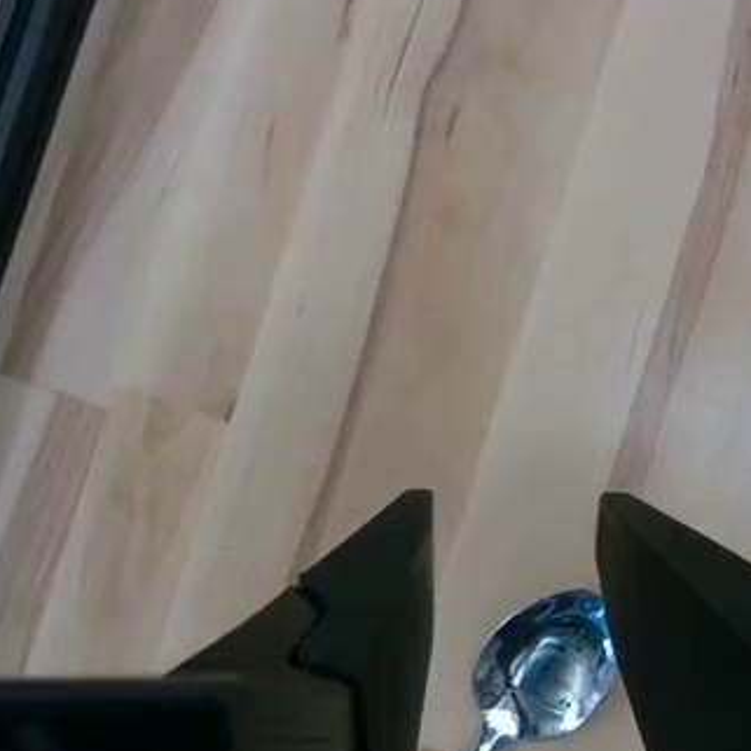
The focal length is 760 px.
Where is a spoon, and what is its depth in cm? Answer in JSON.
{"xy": [548, 665], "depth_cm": 23.4}
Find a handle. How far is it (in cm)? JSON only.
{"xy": [497, 738], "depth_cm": 25.7}
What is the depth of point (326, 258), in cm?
27.3
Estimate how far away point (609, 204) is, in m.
0.268
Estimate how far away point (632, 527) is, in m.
0.090
